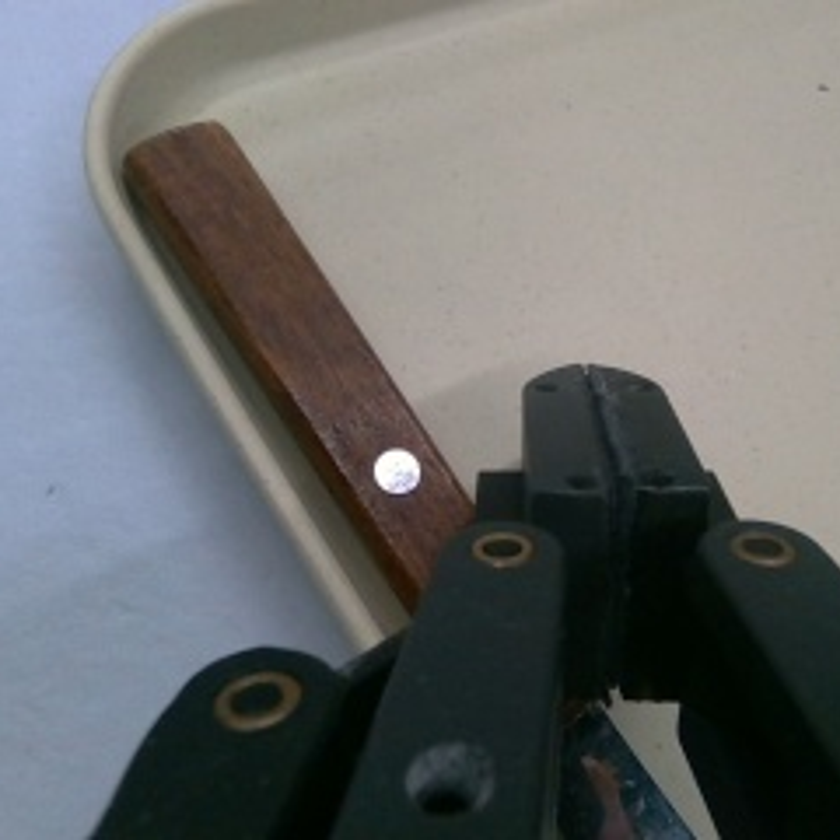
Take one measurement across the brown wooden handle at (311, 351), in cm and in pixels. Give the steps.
Actual span ≈ 1.5 cm
Opposite edges: (265, 382), (355, 322)
Span in the image = √((355 − 265)² + (382 − 322)²) = 108 px
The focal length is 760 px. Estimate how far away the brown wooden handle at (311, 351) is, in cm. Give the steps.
Depth = focal length × actual span ÷ span in the image = 760 × 1.5 ÷ 108 = 10.6 cm
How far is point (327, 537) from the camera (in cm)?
9.9
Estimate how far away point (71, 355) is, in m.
0.108
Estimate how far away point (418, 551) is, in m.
0.093
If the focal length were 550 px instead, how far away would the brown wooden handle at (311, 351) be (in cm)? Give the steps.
Depth = focal length × actual span ÷ span in the image = 550 × 1.5 ÷ 108 = 7.6 cm
